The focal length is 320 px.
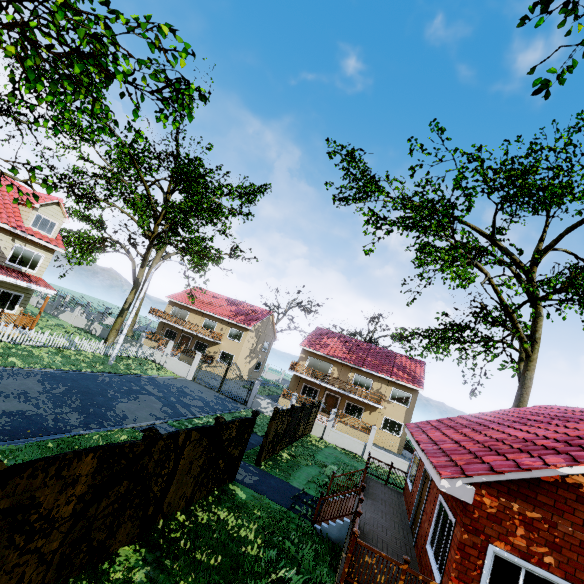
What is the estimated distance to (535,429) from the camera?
983 centimetres

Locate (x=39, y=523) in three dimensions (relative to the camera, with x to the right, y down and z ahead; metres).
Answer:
(-3.77, 3.45, 4.64)

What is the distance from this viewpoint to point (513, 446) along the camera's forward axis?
8.10 meters

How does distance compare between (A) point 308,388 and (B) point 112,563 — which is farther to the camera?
(A) point 308,388

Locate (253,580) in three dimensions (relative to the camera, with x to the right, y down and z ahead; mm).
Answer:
(-838, 6207, 6844)

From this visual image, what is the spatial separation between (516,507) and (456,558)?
1.60 meters

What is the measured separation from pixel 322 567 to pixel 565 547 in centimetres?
530

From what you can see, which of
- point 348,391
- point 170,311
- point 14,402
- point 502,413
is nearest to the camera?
point 14,402

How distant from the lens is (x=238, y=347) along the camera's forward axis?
39325 millimetres

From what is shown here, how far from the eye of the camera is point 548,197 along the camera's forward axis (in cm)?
2327

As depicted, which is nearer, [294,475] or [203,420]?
[294,475]

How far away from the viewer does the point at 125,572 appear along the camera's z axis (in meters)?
6.12

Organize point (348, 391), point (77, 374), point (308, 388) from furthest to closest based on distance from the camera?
1. point (308, 388)
2. point (348, 391)
3. point (77, 374)

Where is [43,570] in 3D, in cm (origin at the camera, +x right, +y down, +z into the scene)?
(-394, 442, 494)

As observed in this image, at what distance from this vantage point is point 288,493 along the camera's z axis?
12414mm

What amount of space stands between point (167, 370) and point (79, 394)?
14685 millimetres

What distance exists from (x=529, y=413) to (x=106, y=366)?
23.6 metres

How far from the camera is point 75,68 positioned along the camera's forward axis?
3.07 m

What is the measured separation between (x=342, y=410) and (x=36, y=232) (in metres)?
31.0

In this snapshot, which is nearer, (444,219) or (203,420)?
(203,420)

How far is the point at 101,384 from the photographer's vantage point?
696 inches

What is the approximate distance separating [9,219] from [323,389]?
3057 cm
